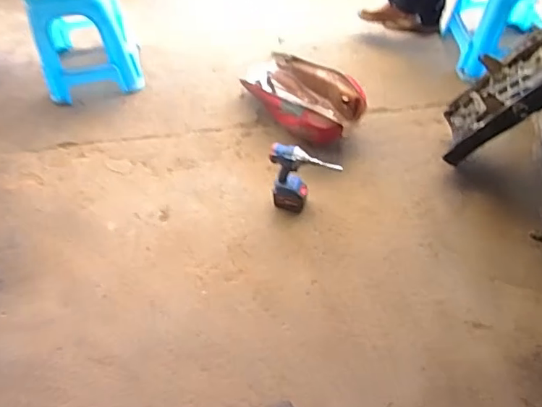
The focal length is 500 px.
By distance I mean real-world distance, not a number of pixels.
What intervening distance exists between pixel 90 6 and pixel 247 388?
1.510 meters

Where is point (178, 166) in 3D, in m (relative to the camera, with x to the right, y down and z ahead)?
(-0.361, -0.142, 1.958)

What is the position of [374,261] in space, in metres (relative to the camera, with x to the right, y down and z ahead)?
(0.357, 0.198, 1.731)

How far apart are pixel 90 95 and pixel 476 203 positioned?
1.629 meters

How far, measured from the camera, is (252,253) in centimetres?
170.2

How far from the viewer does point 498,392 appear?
149.5 cm

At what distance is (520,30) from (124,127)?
1873mm

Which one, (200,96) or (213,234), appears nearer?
(213,234)

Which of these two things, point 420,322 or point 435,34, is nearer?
point 420,322

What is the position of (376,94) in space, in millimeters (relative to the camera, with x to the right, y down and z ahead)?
(487, -502, 2317)

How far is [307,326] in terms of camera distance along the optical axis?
1581 mm

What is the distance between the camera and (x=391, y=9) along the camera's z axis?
7.013 ft

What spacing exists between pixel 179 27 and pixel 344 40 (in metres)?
0.842

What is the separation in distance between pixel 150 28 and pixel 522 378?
2.203 m

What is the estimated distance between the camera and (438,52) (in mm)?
2250

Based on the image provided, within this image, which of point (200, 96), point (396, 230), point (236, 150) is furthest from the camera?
point (200, 96)

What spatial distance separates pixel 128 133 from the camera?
6.731ft

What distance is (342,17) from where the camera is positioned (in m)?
2.466

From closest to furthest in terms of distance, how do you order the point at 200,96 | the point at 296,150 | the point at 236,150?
1. the point at 296,150
2. the point at 236,150
3. the point at 200,96

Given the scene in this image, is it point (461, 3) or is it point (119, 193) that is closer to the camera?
point (119, 193)

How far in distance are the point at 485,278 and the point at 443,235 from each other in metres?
0.201

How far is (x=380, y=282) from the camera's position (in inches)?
66.46

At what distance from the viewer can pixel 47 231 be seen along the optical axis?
1.809 metres
